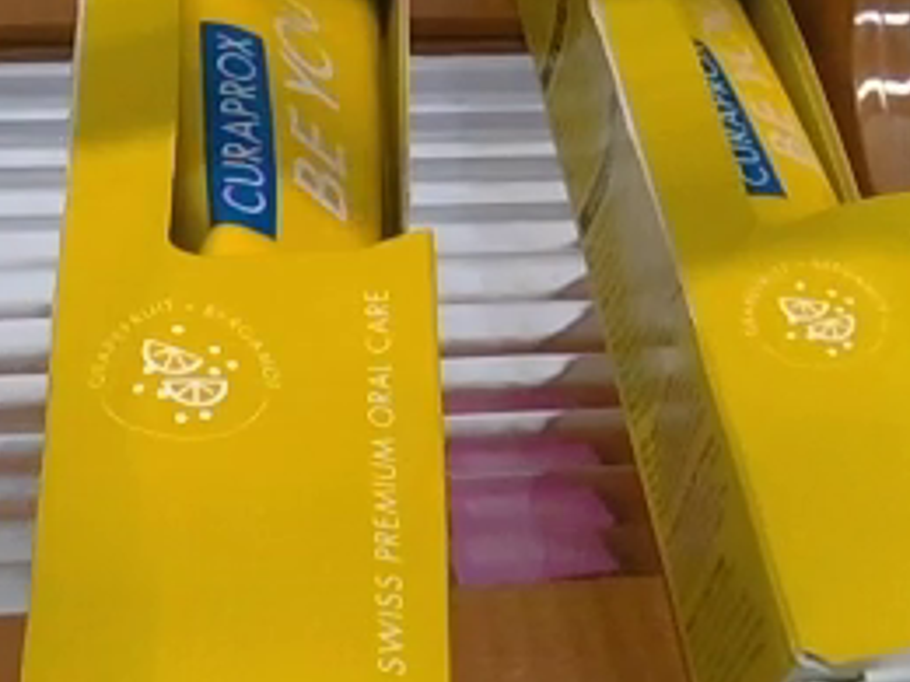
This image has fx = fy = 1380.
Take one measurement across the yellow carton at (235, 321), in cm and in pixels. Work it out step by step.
Actual size ~ 3.4 cm
Edge pixels: (57, 321), (435, 321)
Size in pixels = 435 - 57 = 378 px
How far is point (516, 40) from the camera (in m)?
0.233
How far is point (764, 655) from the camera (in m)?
0.146
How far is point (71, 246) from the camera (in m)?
0.125
